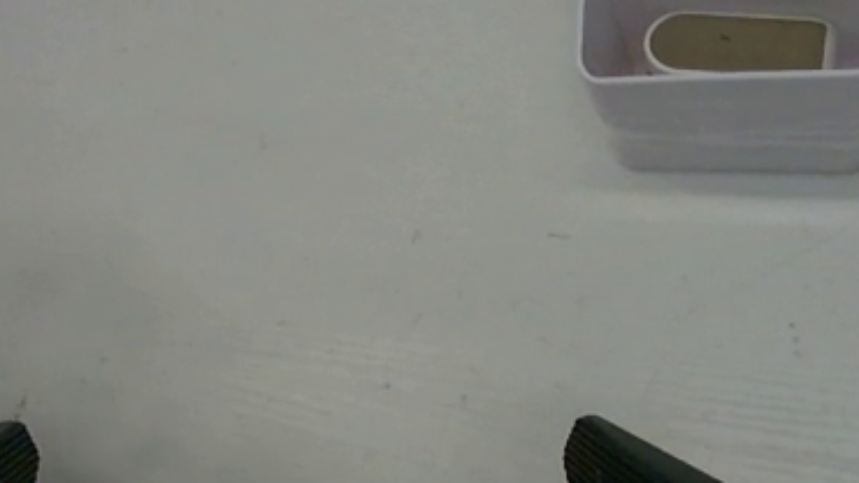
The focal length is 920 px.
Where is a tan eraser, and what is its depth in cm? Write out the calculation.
Pixel: (737, 42)
Edge pixels: (646, 40), (825, 48)
Size in the image = sqrt((825 - 646)^2 + (48 - 40)^2) = 179 px
Physical size: about 6.1 cm
Distance = focal length * physical size / size in the image = 920 * 6.1 / 179 = 31.4 cm
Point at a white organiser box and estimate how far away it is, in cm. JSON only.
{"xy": [737, 119], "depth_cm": 31.3}
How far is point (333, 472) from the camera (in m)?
0.38
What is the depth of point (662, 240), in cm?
35.3
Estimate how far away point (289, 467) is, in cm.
39.4
